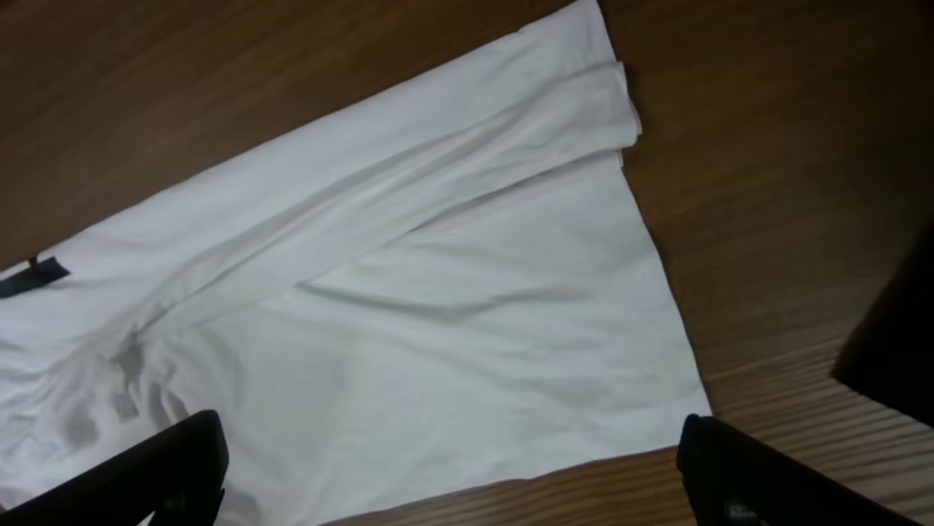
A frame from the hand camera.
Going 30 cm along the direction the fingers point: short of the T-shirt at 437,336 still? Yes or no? No.
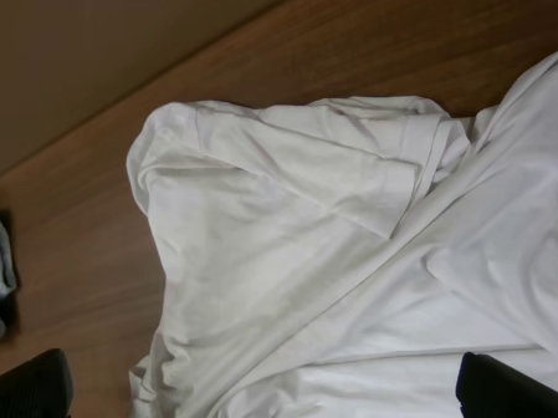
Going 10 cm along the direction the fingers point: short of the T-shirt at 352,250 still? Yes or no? Yes.
